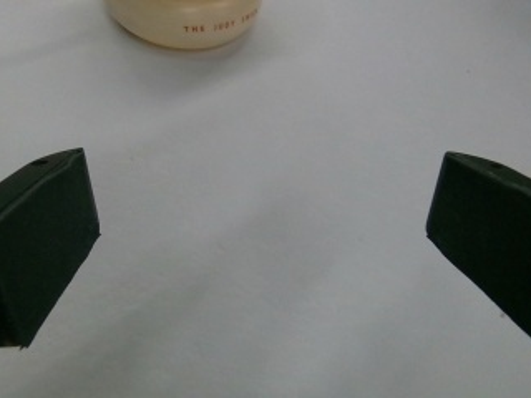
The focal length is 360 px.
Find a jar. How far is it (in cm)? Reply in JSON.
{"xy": [183, 20], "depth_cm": 20.0}
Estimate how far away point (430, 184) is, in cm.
20.1
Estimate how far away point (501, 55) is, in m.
0.283
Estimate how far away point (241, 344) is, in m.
0.142
